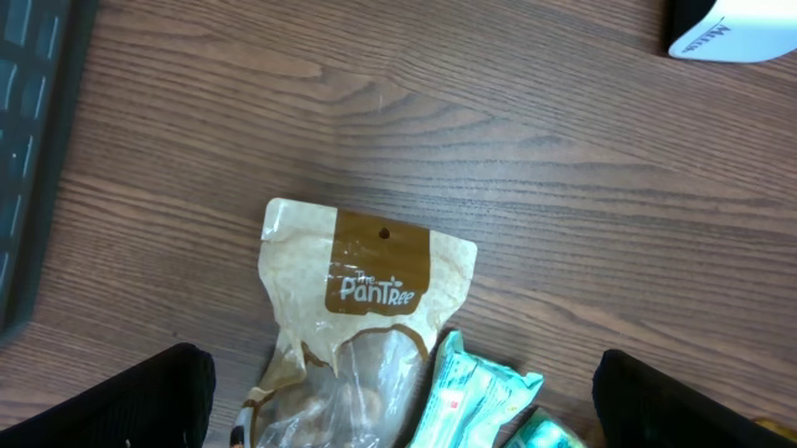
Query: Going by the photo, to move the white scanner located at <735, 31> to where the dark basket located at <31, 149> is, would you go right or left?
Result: left
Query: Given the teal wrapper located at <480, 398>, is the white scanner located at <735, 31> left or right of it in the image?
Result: right
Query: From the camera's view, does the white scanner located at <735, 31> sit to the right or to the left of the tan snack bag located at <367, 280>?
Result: right
